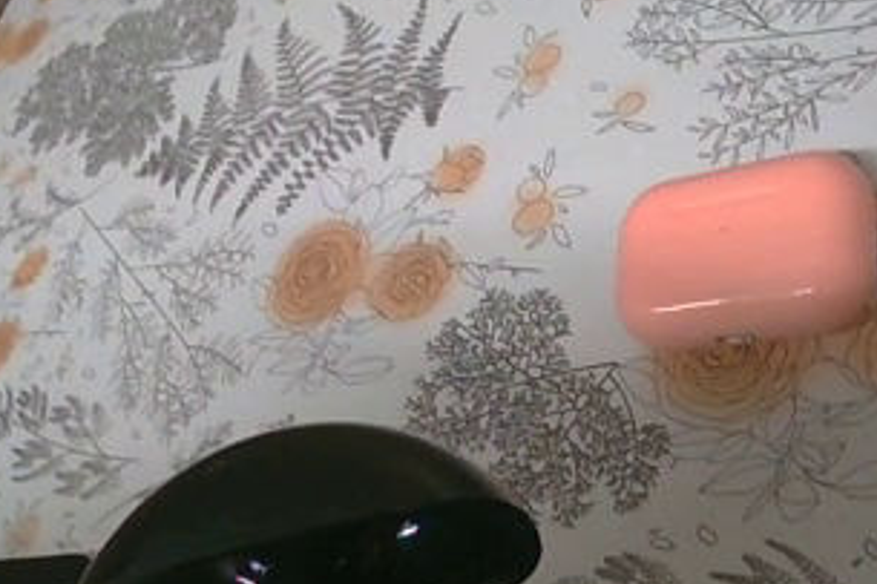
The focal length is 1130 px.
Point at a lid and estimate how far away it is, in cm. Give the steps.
Pixel: (303, 545)
Endpoints: (86, 569), (526, 518)
Size in pixels = sqrt((526 - 86)**2 + (569 - 518)**2) = 443 px
True size ~ 4.3 cm
Distance = focal length * true size / size in pixels = 1130 * 4.3 / 443 = 11.0 cm
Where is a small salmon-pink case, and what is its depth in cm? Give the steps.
Pixel: (763, 248)
Endpoints: (619, 262), (876, 237)
Size in pixels = sqrt((876 - 619)**2 + (262 - 237)**2) = 258 px
True size ~ 5.7 cm
Distance = focal length * true size / size in pixels = 1130 * 5.7 / 258 = 25.0 cm
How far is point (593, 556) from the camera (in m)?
0.260
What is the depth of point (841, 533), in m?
0.228
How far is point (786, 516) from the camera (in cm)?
23.7
